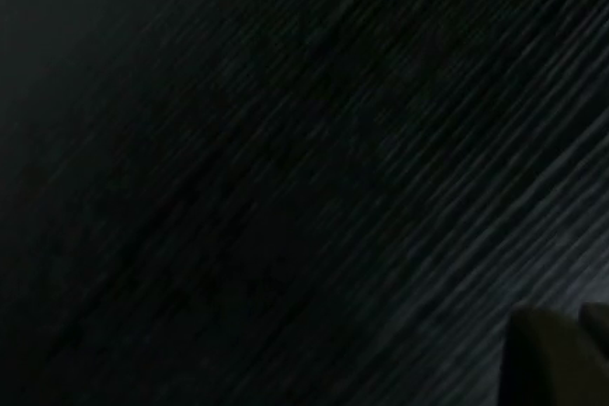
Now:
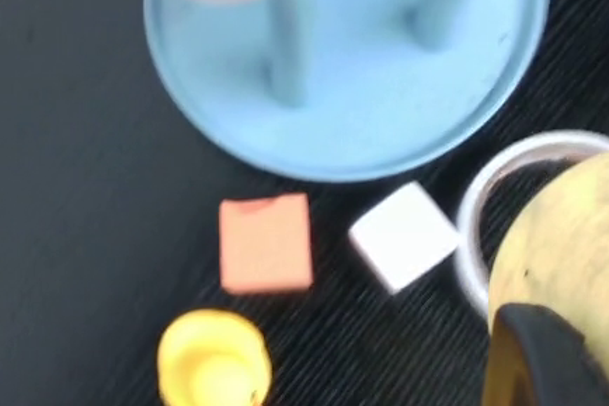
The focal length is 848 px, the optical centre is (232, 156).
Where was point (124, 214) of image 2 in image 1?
out of view
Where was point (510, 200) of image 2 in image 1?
out of view
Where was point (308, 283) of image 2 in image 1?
out of view
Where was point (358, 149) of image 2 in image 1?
out of view
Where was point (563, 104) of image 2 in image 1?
out of view
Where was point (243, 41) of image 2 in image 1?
out of view
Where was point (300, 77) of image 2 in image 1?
out of view
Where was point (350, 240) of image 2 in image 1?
out of view
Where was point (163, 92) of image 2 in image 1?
out of view
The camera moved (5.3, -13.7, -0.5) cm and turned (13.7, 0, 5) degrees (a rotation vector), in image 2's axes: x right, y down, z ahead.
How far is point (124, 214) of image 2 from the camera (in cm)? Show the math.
Same point in image 1: out of view, so can't triangulate
Estimated depth ~ 39.5 cm
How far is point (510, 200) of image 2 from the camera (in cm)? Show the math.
Same point in image 1: out of view, so can't triangulate
Estimated depth ~ 36.5 cm
